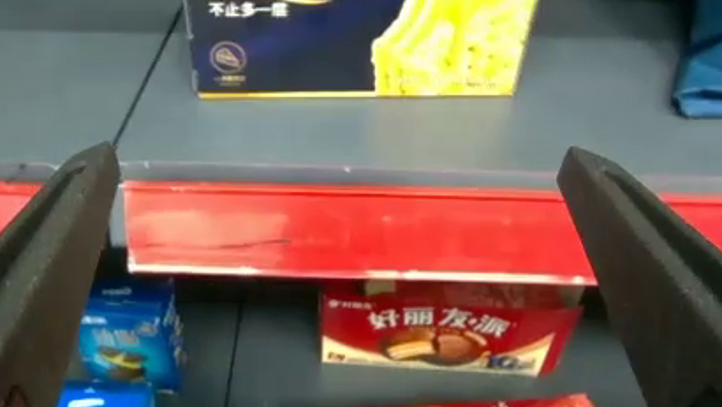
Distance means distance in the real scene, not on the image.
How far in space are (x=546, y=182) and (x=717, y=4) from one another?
0.441ft

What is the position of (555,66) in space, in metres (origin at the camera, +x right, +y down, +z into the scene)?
(0.100, -0.072, 0.308)

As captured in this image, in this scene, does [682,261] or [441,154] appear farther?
[441,154]

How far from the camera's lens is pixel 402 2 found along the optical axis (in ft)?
0.831

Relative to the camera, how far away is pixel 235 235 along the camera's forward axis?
25.1 cm

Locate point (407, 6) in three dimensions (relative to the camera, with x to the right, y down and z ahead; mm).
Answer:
(20, -87, 255)

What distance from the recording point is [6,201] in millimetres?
234

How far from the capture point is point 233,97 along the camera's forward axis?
0.900 ft

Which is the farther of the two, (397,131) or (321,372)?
(321,372)

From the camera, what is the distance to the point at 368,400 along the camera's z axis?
0.484 m

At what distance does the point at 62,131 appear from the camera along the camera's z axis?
0.821 feet

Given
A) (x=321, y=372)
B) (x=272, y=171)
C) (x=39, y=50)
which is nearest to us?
(x=272, y=171)

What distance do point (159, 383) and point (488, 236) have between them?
327mm

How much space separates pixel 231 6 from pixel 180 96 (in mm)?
53

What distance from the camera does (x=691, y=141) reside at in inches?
10.62

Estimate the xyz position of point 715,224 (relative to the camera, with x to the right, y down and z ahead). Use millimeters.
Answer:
(149, 9, 259)

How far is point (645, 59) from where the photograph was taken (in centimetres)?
31.7

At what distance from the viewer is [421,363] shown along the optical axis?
509 millimetres

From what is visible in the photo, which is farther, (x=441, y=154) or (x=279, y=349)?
(x=279, y=349)

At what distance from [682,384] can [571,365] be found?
0.478 m

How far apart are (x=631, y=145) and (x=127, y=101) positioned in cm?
23.4

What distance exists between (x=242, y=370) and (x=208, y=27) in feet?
1.077

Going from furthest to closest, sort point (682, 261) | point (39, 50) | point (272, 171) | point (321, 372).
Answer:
point (321, 372)
point (39, 50)
point (272, 171)
point (682, 261)
